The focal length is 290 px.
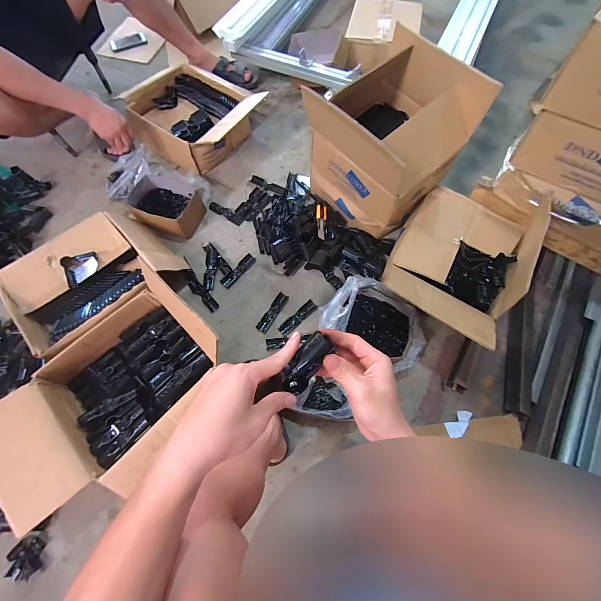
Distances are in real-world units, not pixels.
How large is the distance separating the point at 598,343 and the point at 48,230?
1669 mm

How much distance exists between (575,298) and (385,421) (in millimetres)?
832

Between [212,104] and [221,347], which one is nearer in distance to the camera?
[221,347]

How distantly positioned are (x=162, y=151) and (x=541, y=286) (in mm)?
1324

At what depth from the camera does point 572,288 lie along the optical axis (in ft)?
2.730

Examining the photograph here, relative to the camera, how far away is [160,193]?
0.990 meters

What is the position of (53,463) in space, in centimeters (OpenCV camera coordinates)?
(-48.5, 32.1, 57.8)

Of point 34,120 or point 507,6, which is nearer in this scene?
point 34,120

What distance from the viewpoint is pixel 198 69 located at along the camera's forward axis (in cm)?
109.8

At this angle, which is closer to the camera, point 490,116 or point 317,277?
point 317,277

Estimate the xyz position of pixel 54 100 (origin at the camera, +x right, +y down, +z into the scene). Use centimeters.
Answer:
(-67.0, -54.6, 80.1)

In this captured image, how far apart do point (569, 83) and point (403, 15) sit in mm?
976

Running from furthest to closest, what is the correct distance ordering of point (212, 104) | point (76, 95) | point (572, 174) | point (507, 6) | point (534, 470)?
point (507, 6) → point (212, 104) → point (76, 95) → point (534, 470) → point (572, 174)

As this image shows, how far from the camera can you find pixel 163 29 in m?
1.026

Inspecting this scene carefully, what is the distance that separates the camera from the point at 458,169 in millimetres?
1010

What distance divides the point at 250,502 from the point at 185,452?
254mm

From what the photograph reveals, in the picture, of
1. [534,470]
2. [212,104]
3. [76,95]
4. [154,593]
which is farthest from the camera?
[212,104]

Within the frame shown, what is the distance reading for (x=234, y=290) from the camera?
2.913 ft

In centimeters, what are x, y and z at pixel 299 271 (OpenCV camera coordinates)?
(-0.2, -9.0, 90.7)

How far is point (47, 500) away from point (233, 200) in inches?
34.76

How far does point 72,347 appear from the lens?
70.5 cm

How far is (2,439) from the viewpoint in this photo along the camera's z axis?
583 millimetres

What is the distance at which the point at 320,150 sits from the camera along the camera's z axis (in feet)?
2.665
